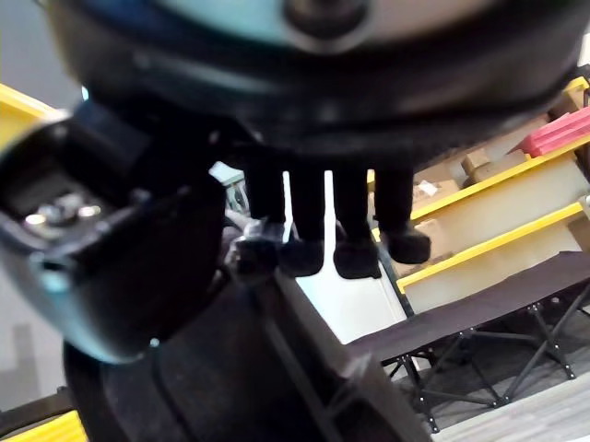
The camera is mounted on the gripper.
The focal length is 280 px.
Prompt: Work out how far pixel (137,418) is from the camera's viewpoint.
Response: about 75 mm

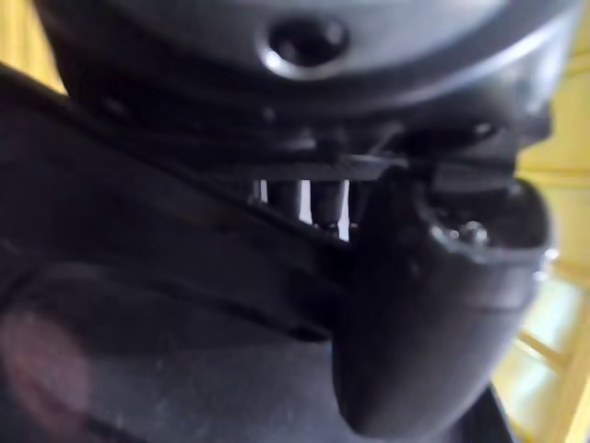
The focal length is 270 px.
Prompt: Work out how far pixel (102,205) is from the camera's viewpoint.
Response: about 66 mm

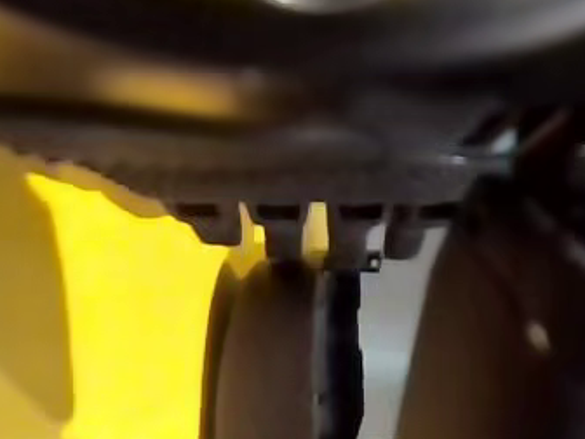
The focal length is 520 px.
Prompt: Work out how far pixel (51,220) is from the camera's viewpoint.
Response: about 111 mm

